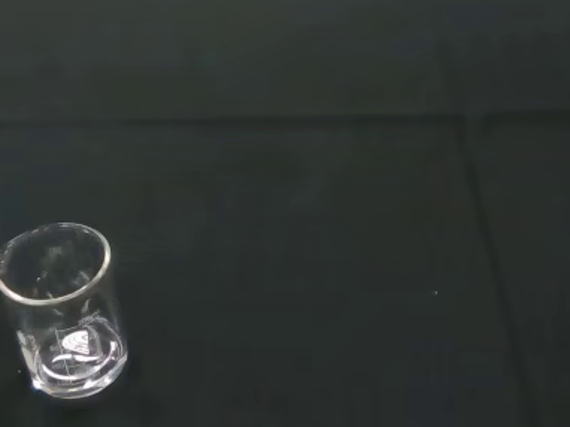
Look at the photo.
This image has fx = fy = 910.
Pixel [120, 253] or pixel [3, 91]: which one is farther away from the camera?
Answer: That's pixel [3, 91].
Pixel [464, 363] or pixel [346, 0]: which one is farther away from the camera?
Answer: That's pixel [346, 0].
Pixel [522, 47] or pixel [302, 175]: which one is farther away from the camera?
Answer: That's pixel [522, 47].
